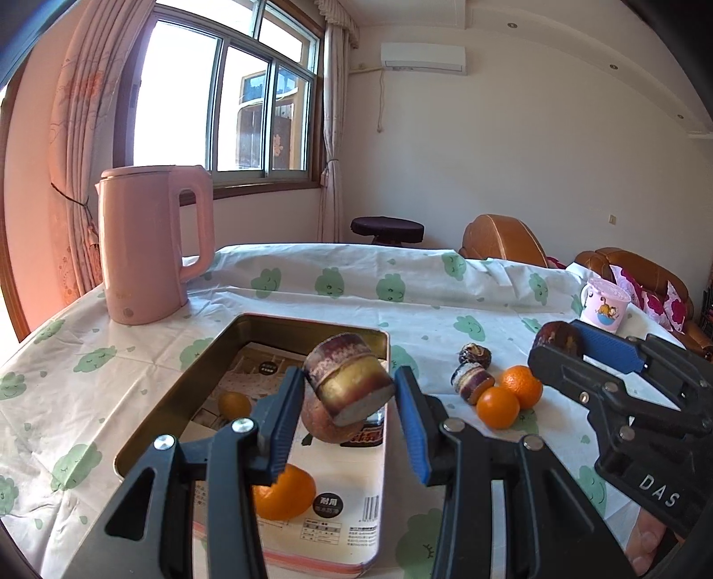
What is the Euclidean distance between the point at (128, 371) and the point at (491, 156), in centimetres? Around 271.2 centimetres.
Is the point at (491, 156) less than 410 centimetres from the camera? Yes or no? Yes.
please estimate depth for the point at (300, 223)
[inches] Maybe 82.7 inches.
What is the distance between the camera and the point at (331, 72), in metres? Depth: 1.667 metres.
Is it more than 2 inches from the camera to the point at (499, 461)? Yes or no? Yes.
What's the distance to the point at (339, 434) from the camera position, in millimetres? The depth is 164 millimetres.
